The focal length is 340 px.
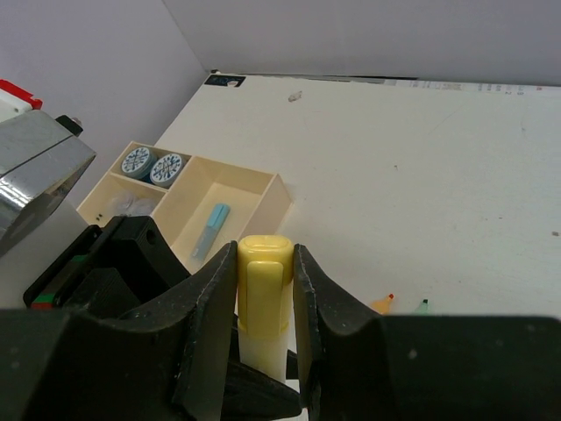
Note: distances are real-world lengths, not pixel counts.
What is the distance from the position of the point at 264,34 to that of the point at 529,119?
1.597 ft

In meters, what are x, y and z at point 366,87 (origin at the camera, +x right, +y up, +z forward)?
(0.154, 0.230, 0.612)

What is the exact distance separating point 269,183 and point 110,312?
35.2cm

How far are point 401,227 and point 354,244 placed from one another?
65 millimetres

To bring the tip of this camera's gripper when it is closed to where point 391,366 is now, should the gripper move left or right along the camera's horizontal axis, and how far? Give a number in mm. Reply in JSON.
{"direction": "right", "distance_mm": 16}

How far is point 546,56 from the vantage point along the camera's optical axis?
47.7 cm

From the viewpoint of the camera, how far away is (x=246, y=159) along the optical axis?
617 mm

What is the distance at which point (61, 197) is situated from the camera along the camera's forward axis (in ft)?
0.40

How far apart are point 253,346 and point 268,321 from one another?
1.7cm

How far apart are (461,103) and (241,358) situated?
0.53 metres

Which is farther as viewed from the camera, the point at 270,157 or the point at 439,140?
the point at 270,157

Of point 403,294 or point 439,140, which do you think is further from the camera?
point 439,140

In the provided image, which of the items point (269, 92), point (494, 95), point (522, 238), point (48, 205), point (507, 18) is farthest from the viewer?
point (269, 92)

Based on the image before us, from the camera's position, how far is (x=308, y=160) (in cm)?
56.6

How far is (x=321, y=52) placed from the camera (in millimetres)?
652

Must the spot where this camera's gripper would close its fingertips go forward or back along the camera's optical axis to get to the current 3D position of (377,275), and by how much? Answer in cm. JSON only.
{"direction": "forward", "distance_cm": 27.8}

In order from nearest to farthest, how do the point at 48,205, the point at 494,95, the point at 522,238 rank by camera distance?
the point at 48,205 < the point at 522,238 < the point at 494,95

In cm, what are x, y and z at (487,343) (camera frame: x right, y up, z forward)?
(2.0, -1.2, 3.2)

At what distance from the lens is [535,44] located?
47.1 centimetres

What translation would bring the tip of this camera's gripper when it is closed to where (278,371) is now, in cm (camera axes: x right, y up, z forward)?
(0.5, -5.9, 1.6)

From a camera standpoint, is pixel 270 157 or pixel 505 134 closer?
pixel 505 134

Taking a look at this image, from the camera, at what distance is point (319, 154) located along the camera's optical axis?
22.20 inches

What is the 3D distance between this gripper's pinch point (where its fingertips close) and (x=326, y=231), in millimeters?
343

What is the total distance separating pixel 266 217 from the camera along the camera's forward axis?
0.48m

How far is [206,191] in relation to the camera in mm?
596

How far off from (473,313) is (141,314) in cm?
38.8

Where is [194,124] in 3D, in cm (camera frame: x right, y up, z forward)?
(-18.4, 19.5, 72.9)
